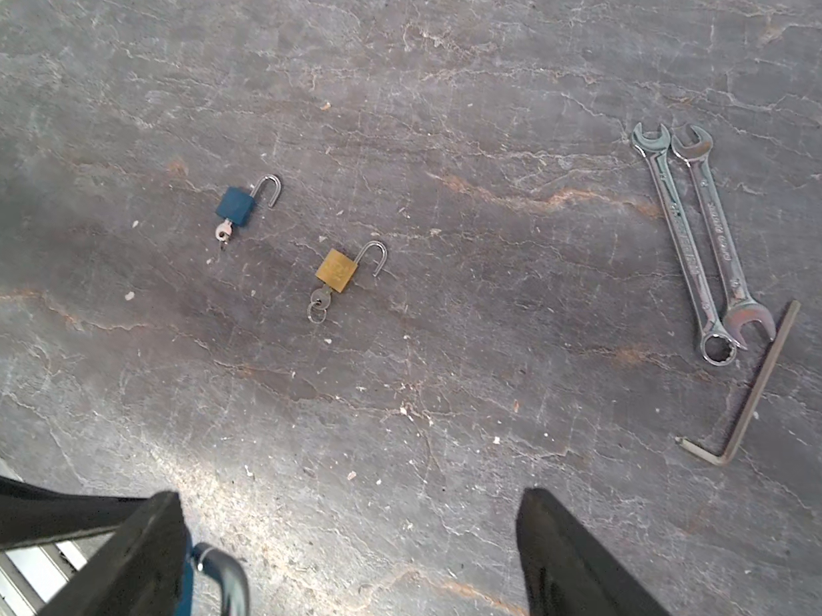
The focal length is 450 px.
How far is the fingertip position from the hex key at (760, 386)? approximately 0.319 m
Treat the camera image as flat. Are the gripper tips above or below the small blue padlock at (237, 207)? below
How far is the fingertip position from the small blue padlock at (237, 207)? approximately 0.303 m
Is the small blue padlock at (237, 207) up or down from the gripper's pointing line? down
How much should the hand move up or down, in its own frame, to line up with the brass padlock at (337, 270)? down by 0.066 m
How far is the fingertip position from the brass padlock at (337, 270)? approximately 0.250 m
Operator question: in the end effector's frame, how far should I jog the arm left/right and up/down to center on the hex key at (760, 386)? right by 0.260 m, then down by 0.101 m
